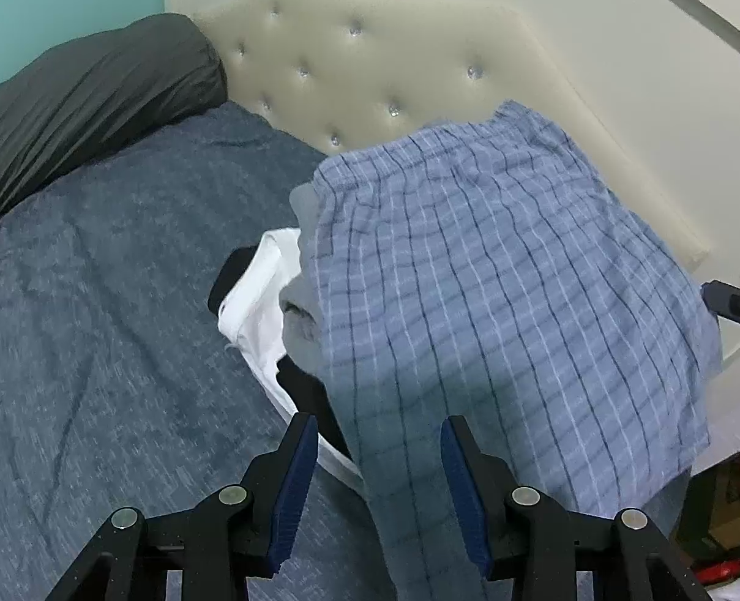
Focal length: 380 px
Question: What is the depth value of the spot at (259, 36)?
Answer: 0.551 m.

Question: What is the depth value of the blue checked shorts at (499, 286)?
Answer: 0.158 m.

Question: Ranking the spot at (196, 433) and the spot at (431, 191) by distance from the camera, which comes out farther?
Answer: The spot at (196, 433).

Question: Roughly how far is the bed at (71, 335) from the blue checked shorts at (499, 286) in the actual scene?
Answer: 0.472 m.

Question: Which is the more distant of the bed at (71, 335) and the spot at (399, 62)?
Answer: The spot at (399, 62).

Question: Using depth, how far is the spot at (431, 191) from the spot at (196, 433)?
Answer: 0.307 m.

